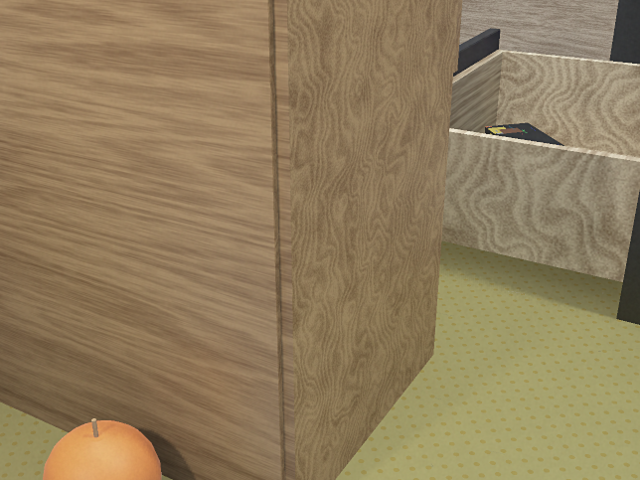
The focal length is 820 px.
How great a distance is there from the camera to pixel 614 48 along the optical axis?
80.29 inches

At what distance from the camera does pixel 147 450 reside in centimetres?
41.4

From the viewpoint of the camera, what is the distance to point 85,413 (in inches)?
18.83

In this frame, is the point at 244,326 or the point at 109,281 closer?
the point at 244,326

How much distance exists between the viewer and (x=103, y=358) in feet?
1.472

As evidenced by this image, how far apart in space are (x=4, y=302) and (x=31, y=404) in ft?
0.237

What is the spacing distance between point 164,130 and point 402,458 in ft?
0.788

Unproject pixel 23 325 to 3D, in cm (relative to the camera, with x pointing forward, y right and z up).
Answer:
(47.6, -17.5, -5.0)

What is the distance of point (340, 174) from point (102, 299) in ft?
0.480

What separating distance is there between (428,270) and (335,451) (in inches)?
5.36

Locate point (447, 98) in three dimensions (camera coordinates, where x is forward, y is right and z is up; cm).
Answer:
(49.0, 7.5, 8.3)

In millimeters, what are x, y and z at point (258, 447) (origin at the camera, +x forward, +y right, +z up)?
(413, -31, -105)

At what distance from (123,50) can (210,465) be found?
22.2cm

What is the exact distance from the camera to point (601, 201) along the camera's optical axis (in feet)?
2.027

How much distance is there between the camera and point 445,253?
2.342 ft

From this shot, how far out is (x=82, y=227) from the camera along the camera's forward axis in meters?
0.415

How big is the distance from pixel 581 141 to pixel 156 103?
2.104 feet

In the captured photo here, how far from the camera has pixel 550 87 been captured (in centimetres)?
88.8

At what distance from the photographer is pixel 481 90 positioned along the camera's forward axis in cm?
86.4
